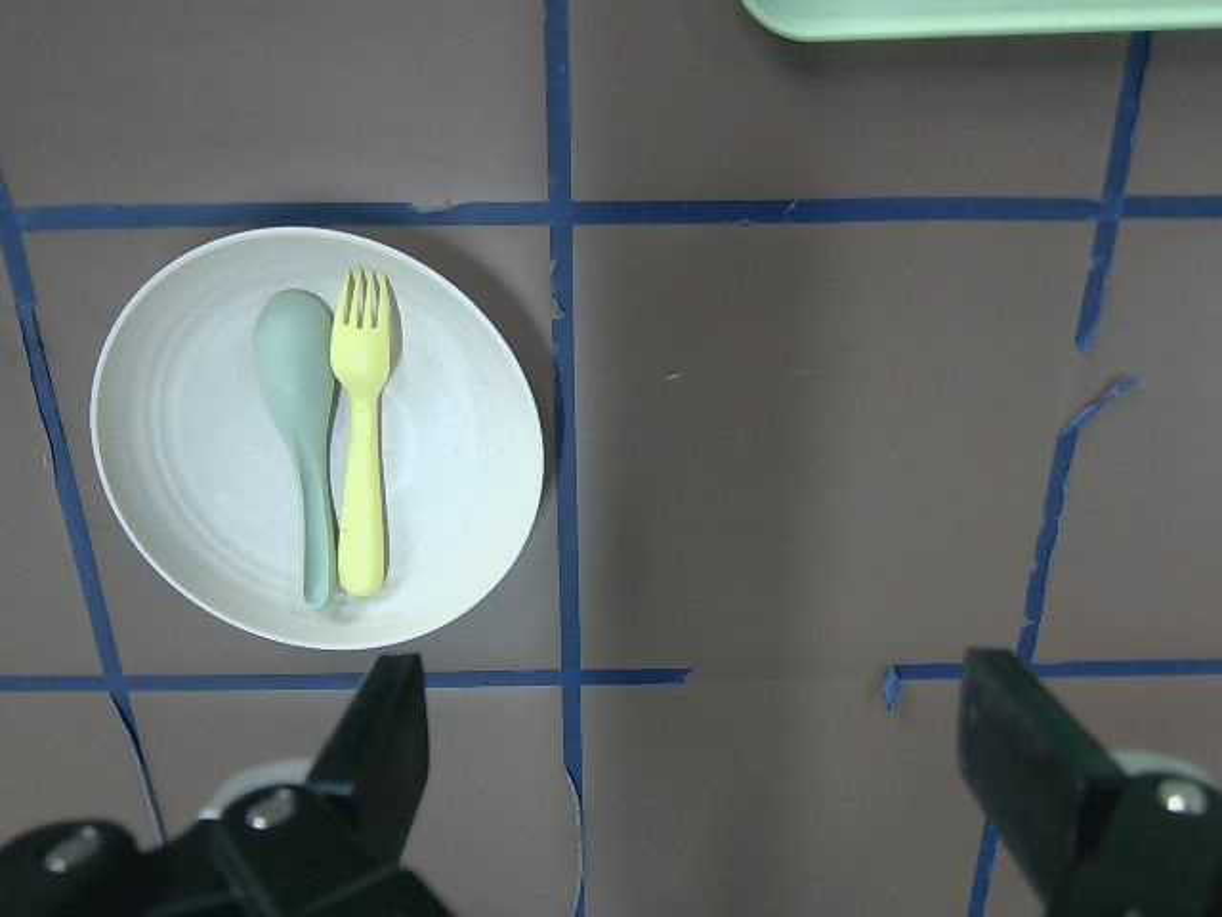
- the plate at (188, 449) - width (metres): 0.20
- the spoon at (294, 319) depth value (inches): 15
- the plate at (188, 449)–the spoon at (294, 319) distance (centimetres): 9
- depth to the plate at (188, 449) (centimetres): 42
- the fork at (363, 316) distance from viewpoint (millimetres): 387
